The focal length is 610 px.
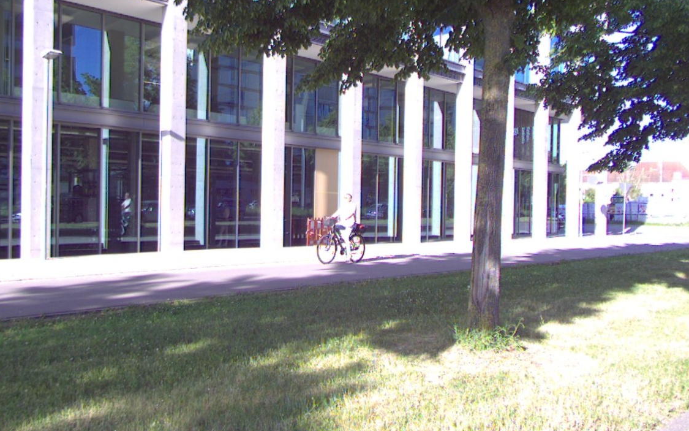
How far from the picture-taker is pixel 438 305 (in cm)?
916

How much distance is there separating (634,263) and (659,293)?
6.20 m

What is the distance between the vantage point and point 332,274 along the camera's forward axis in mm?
12592

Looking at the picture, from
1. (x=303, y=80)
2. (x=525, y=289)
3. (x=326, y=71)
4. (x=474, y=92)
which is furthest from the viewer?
(x=474, y=92)

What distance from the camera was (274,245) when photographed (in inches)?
727

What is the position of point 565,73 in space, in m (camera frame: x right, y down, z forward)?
(4.92, -3.12, 14.64)

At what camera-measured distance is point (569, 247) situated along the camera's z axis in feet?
79.9

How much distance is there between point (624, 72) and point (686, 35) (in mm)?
2465

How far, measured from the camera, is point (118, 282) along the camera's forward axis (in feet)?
33.5

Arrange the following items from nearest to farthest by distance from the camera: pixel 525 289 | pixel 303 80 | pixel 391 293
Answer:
pixel 303 80, pixel 391 293, pixel 525 289

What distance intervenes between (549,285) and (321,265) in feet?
15.9

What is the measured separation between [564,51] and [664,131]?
311cm

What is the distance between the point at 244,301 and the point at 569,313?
4.44 metres

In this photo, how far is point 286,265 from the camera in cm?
1388

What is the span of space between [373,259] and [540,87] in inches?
223

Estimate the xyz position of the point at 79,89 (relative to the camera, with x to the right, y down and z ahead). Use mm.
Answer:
(-17287, -7946, 37573)

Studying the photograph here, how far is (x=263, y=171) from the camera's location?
18850 millimetres

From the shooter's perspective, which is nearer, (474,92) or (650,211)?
(474,92)

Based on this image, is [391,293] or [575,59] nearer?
[391,293]

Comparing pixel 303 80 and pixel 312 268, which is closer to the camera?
pixel 303 80

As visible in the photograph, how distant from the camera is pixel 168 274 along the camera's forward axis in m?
11.3

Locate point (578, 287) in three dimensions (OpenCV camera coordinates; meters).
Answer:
(4.08, 1.23, 11.59)

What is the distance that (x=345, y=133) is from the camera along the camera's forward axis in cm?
2157
